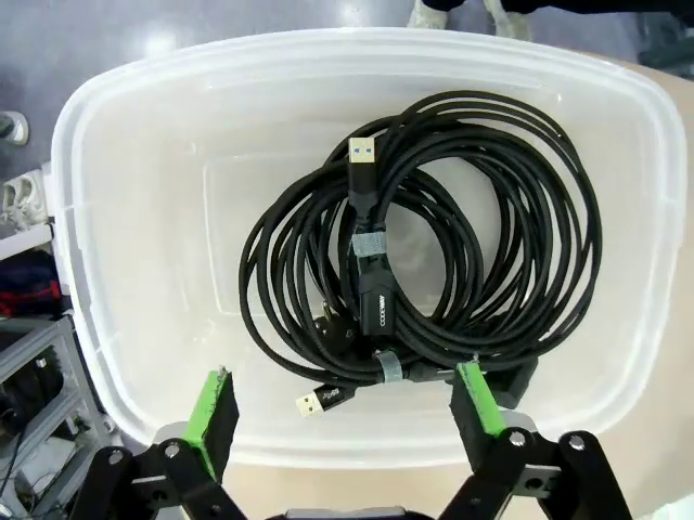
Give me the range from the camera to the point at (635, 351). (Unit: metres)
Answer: 0.189 metres
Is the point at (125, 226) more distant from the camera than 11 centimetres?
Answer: Yep
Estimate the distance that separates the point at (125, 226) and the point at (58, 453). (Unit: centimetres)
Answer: 161.6 centimetres
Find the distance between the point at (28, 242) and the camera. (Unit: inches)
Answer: 42.0 inches
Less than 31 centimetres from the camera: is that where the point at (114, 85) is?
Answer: Yep
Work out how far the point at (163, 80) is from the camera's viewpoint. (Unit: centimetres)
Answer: 16.1 centimetres
